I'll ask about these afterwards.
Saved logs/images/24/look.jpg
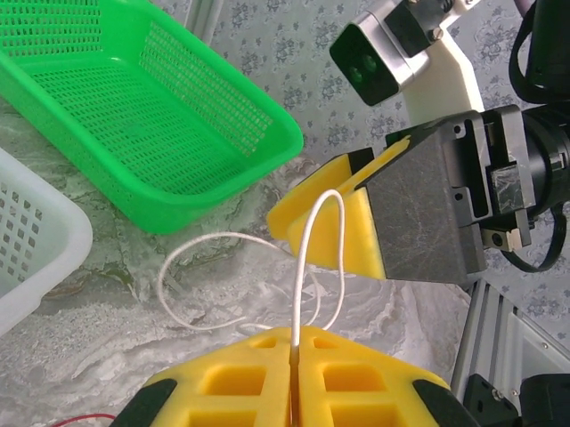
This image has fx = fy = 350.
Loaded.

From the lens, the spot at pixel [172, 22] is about 20 inches away.
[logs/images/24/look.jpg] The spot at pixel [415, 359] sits 17 inches from the camera.
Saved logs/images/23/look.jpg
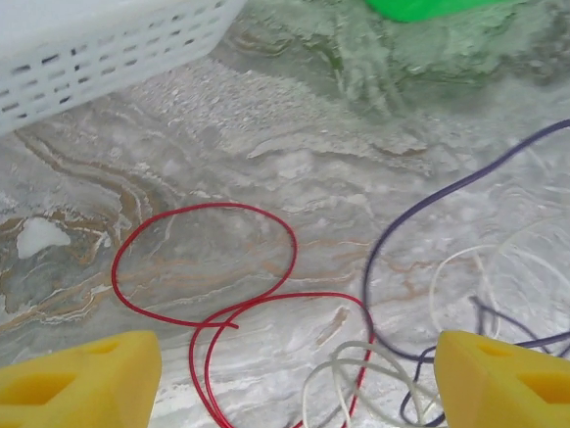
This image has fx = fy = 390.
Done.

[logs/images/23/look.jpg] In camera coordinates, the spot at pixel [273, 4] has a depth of 10 inches.
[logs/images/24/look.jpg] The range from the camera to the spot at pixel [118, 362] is 11 inches.
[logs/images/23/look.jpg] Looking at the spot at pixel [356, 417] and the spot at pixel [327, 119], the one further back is the spot at pixel [327, 119].
